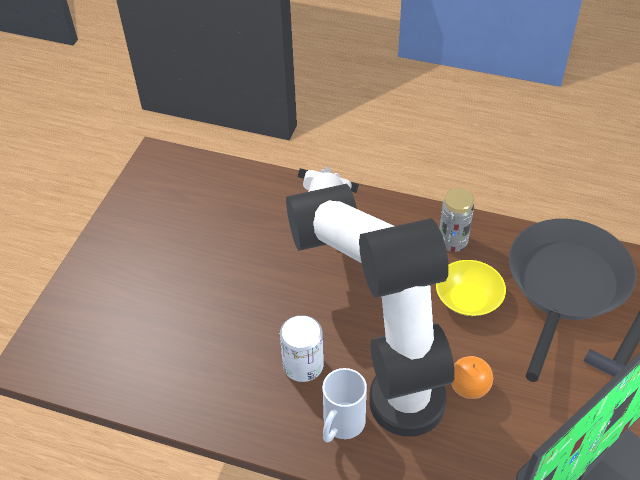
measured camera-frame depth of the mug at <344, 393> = 1.49m
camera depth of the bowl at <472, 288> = 1.67m
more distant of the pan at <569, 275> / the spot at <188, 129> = The spot at <188, 129>
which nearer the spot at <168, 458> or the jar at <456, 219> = The jar at <456, 219>
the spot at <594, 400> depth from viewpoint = 1.05m
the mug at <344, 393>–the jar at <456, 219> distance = 0.41m
